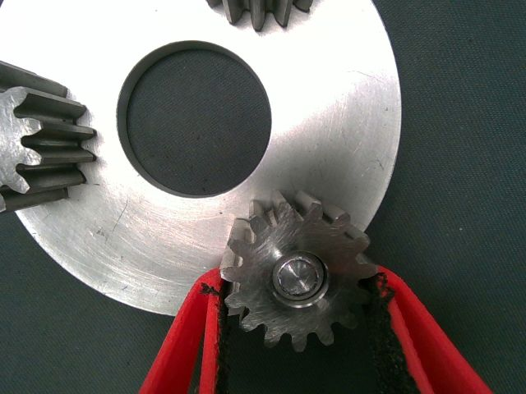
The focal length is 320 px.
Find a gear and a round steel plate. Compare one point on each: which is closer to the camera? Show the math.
Gear: pixel (294, 264), depth ≈ 8.0 cm
Round steel plate: pixel (137, 241), depth ≈ 10.6 cm
Comparison: 8.0 < 10.6
Answer: gear
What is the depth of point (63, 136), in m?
0.088
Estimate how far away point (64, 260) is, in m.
0.105
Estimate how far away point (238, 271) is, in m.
0.079
